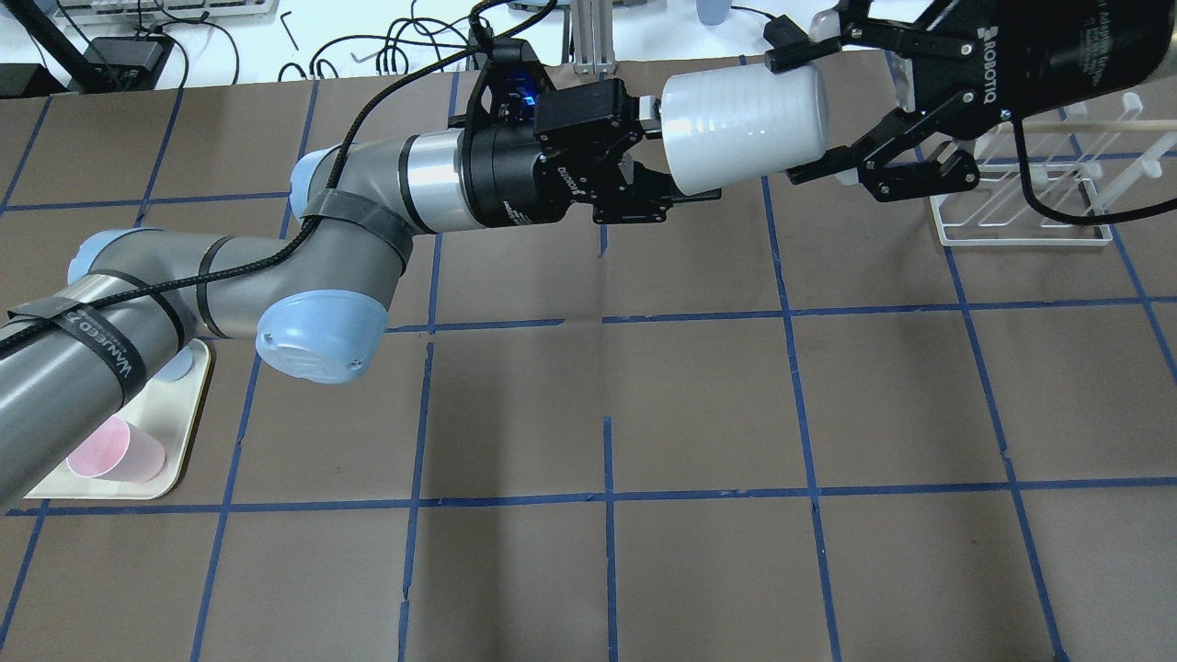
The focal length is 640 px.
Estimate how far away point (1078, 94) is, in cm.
33.4
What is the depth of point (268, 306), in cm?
43.1
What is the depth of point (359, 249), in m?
0.45
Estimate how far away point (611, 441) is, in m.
0.81
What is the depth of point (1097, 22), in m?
0.31
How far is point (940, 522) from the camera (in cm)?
75.2
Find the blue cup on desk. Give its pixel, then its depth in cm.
(712, 13), 119.0 cm
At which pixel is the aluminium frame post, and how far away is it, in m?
(593, 25), 0.979 m
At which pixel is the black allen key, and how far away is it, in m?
(282, 17), 1.290 m
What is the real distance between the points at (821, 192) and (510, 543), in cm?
65.9
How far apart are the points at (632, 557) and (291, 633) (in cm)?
40.3
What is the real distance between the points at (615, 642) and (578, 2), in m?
0.86
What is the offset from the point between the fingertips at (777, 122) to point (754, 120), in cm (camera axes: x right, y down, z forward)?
-1.9, 0.6, -2.0
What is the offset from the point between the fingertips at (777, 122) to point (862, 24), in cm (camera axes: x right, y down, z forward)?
3.3, -3.8, -4.1
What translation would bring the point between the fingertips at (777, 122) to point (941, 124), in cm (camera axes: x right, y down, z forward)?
8.5, 0.8, -2.0
